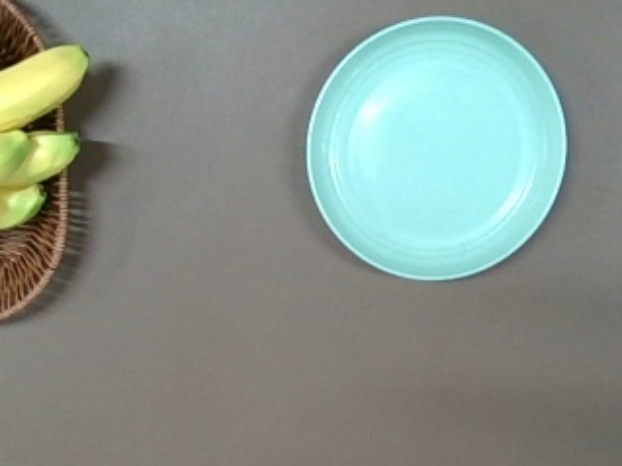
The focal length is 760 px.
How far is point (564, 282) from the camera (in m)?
0.625
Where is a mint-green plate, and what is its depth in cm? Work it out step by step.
Position in the image: (439, 132)
Edge pixels: (343, 242), (530, 55)
Size in pixels = √((530 − 343)² + (242 − 55)²) = 264 px
Actual size ≈ 19.8 cm
Distance = focal length × actual size / size in pixels = 760 × 19.8 / 264 = 57.0 cm
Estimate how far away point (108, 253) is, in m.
0.647
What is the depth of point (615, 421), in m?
0.650
